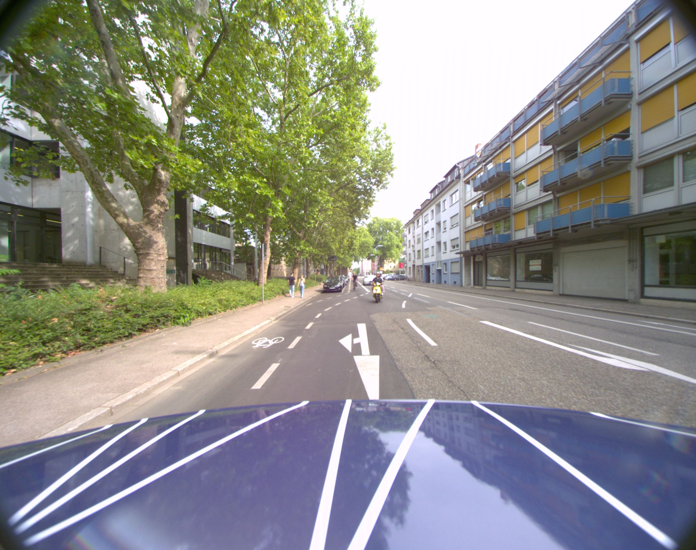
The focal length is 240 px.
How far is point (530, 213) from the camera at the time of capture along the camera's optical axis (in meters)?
17.3

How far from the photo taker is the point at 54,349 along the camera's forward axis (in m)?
4.15

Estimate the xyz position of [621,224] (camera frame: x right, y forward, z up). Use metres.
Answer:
(11.67, 10.48, 2.30)

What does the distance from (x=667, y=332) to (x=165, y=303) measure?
13.6 metres

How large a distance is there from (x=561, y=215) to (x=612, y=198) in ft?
9.14

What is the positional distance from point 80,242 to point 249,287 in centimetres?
941

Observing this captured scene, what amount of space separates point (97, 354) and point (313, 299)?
13.3m

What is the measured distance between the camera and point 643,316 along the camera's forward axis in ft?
28.7

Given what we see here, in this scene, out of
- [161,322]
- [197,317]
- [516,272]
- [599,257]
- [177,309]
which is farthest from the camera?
[516,272]

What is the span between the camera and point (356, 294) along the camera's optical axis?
20874 mm

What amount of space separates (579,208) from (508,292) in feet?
24.4

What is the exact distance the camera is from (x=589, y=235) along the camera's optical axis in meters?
12.8

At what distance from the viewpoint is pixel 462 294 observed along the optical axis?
1957cm

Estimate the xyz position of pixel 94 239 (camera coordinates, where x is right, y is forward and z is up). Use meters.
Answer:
(-14.14, 13.58, 2.10)

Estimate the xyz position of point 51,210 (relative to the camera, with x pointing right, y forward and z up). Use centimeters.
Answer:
(-1664, 1367, 377)

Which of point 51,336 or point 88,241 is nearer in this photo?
point 51,336

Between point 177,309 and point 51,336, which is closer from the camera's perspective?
point 51,336

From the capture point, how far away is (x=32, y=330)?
3.94 m

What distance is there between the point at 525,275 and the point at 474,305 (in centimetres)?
955

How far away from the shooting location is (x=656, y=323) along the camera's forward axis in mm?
8117

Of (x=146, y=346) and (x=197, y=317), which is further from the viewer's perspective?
(x=197, y=317)

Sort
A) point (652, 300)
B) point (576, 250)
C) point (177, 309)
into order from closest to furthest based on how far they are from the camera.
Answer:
point (177, 309) → point (652, 300) → point (576, 250)

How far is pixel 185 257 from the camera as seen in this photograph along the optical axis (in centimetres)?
1899
